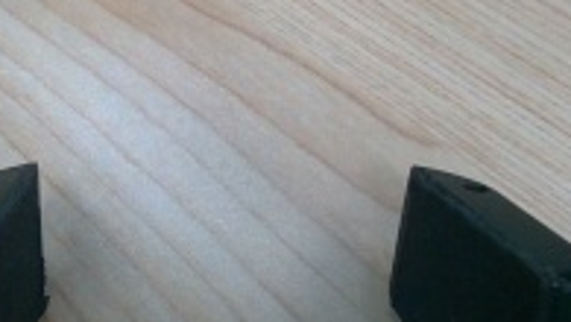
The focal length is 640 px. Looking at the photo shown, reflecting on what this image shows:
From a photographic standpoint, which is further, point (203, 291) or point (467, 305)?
point (203, 291)

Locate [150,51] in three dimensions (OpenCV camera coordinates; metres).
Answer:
(-0.027, -0.022, 0.127)

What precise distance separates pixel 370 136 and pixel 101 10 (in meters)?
0.06

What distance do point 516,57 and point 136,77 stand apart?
0.08 metres

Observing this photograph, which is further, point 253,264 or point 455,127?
point 455,127

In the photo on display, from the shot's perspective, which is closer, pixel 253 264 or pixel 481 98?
pixel 253 264

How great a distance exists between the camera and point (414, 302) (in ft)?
0.32

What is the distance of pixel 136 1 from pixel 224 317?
70mm

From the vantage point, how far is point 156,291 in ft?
0.34

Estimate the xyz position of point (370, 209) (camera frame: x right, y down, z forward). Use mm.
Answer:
(14, 9, 118)

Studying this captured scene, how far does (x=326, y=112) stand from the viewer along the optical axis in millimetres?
127

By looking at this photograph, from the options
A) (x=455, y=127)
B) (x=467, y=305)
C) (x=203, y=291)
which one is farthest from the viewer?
(x=455, y=127)

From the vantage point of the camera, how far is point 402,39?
0.14 m

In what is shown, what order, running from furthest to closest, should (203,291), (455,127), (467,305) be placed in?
(455,127) > (203,291) > (467,305)

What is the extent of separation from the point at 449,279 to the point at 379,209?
3.6cm

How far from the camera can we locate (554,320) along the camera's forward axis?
6.7 cm

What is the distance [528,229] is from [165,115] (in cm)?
6.8

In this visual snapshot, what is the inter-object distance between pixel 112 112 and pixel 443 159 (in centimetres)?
6.2

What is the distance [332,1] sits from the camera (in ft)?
0.46

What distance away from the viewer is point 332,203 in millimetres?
117

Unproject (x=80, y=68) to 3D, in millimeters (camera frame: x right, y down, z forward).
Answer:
(-41, -18, 122)

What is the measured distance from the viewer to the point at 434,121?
13.0cm

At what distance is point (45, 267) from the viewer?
100mm
